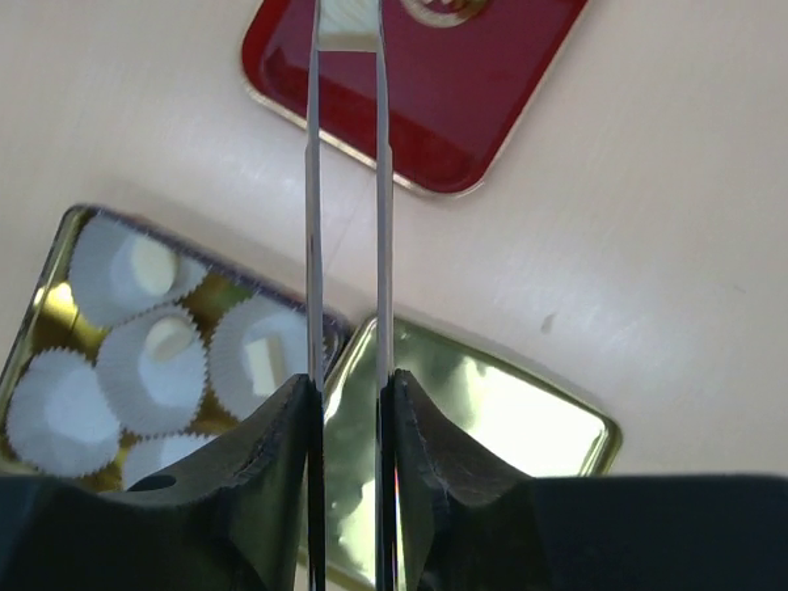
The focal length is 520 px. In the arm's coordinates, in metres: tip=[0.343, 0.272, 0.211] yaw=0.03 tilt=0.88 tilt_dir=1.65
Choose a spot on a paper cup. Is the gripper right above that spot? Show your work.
Paper cup: at (63, 429)
Going straight down, the gripper lands at: (383, 349)
Gap right in the picture ≈ -0.203 m
Gap up in the picture ≈ -0.048 m
Picture right, in the arm's axes = (cos(yaw), sin(yaw)) = (cos(0.03), sin(0.03)) = (1.000, 0.030)
Picture up, in the arm's axes = (-sin(yaw), cos(yaw)) = (-0.030, 1.000)
Move = gap right * picture right + gap up * picture up = -0.203 * (1.000, 0.030) + (-0.048) * (-0.030, 1.000) = (-0.202, -0.054) m
Goal = tip + move = (0.343, 0.272) + (-0.202, -0.054) = (0.141, 0.218) m
Distance to move = sqrt((-0.202)^2 + (-0.054)^2) = 0.209 m
Lined up (within 0.02 m)? 0.209 >= 0.02, so no
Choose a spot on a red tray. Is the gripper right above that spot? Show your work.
Red tray: at (463, 79)
Going straight down, the gripper lands at: (383, 349)
Gap right in the picture ≈ 0.051 m
Gap up in the picture ≈ 0.164 m
Picture right, in the arm's axes = (cos(yaw), sin(yaw)) = (cos(0.03), sin(0.03)) = (1.000, 0.030)
Picture up, in the arm's axes = (-sin(yaw), cos(yaw)) = (-0.030, 1.000)
Move = gap right * picture right + gap up * picture up = 0.051 * (1.000, 0.030) + 0.164 * (-0.030, 1.000) = (0.046, 0.166) m
Goal = tip + move = (0.343, 0.272) + (0.046, 0.166) = (0.389, 0.438) m
Distance to move = sqrt(0.046^2 + 0.166^2) = 0.172 m
Lined up (within 0.02 m)? 0.172 >= 0.02, so no
